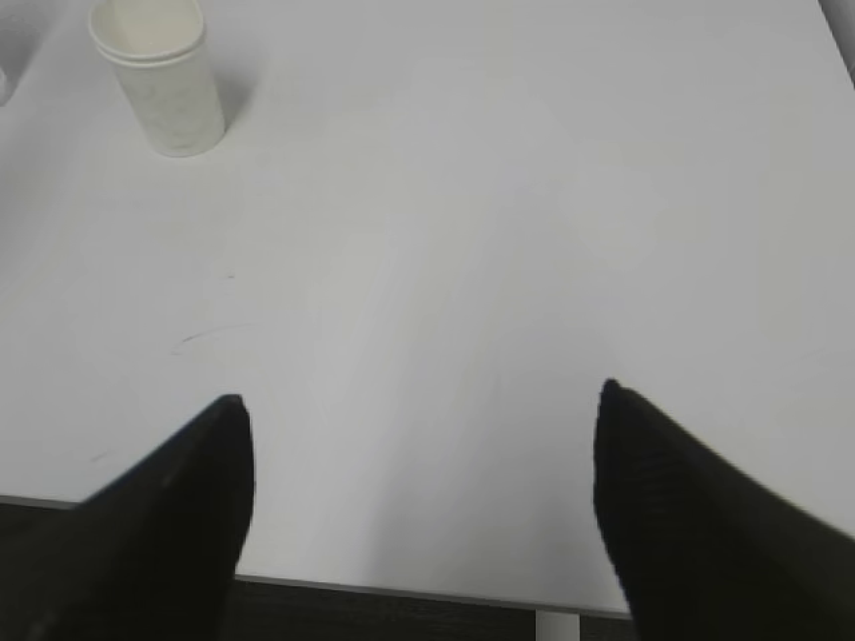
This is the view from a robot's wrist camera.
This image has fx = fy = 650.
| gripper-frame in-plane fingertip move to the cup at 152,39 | 0.170 m to the left, 0.047 m up |
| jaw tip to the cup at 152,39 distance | 0.409 m |
